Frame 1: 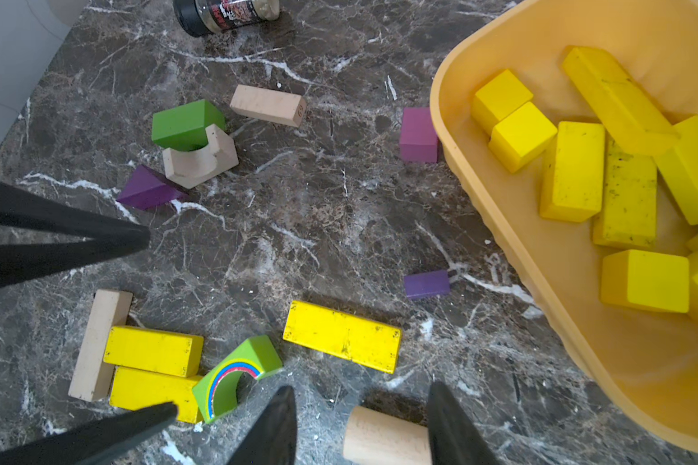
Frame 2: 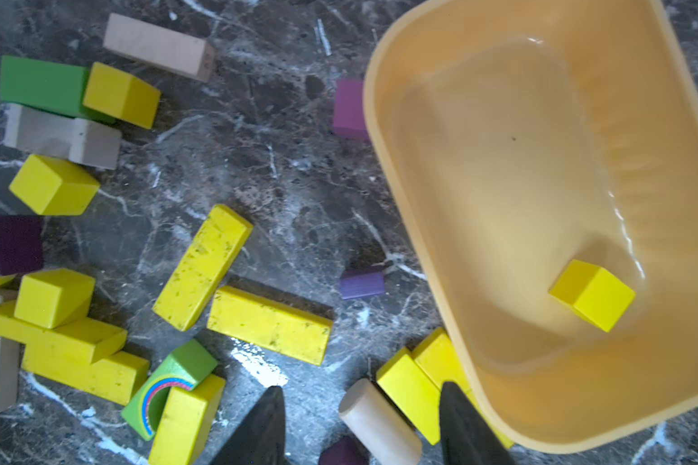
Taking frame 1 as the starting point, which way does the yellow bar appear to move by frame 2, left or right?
left
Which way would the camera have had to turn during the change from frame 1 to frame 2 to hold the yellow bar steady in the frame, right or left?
left
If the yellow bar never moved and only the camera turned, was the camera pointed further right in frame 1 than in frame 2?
no
